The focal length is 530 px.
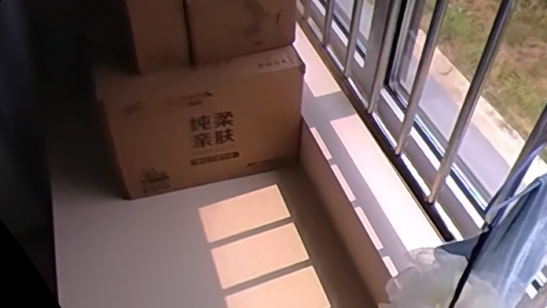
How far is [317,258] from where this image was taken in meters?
1.565

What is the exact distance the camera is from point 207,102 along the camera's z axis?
1.149 m

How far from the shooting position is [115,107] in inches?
45.71

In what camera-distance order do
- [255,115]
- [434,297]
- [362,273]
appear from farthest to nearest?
1. [362,273]
2. [255,115]
3. [434,297]

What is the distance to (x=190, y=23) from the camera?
1102 millimetres

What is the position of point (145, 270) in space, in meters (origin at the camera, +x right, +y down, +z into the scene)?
(-0.308, 0.280, 1.275)

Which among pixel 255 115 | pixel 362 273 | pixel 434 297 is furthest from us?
pixel 362 273

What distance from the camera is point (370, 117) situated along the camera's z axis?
3.715 feet

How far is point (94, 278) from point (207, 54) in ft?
1.994

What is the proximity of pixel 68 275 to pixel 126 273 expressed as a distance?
149mm

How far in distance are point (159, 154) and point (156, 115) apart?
0.407ft

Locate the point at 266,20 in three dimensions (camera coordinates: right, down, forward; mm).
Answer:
(-14, -285, 1132)

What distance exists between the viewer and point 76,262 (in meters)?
1.313

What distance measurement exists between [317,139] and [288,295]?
0.387 metres

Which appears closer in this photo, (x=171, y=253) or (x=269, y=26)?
(x=269, y=26)

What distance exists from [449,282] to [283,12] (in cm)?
75.2

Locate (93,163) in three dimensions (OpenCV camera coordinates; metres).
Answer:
(-0.540, 0.029, 1.593)

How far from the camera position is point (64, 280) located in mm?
1296

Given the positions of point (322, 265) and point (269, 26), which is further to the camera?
point (322, 265)

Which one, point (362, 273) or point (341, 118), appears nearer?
point (341, 118)

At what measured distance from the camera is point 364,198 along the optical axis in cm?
110.8

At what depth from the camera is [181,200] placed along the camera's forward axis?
4.443ft

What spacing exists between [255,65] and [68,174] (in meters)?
0.806
